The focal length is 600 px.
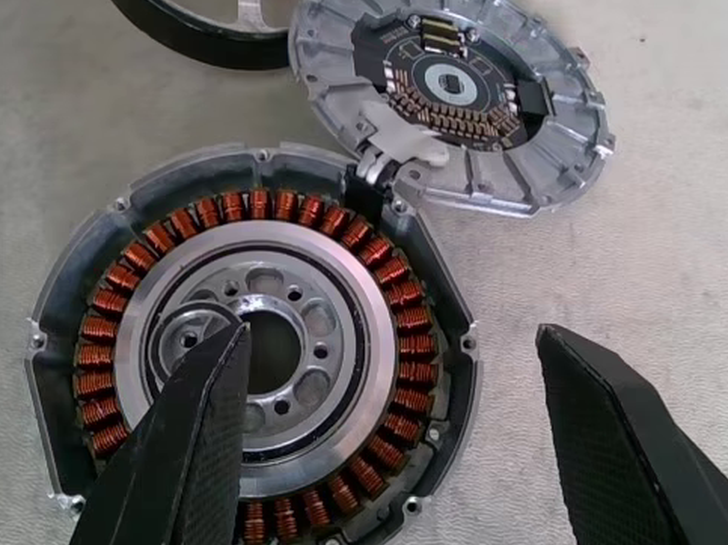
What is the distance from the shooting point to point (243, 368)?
102 millimetres

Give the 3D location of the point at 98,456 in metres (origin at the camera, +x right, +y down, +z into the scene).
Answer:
(-0.051, 0.036, 0.113)

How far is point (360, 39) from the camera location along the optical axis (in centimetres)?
15.8

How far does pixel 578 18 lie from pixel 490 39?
38 mm

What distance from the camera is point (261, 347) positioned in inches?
4.87

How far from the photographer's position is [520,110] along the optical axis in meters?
0.166

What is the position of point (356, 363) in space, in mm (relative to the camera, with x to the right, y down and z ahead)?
(-1, 18, 121)

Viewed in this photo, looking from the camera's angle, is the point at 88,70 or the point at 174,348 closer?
the point at 174,348

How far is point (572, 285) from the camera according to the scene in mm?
158

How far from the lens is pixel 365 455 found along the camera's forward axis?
117mm

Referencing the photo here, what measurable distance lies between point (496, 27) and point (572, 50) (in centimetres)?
2.4

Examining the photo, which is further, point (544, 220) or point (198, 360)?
point (544, 220)

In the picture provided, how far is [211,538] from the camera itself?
0.249ft

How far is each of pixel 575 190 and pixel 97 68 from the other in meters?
0.140

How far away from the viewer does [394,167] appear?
13.2 centimetres

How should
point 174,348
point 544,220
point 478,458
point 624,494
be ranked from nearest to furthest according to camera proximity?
point 624,494
point 174,348
point 478,458
point 544,220

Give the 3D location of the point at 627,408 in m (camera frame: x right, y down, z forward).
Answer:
(0.034, 0.018, 0.079)

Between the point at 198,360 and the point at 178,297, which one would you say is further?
the point at 178,297

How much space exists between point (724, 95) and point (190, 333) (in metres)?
0.174

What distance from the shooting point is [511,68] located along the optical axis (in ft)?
0.579

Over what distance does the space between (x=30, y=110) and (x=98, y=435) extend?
104 mm

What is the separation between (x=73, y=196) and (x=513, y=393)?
0.409ft

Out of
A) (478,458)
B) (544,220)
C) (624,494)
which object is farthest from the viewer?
(544,220)
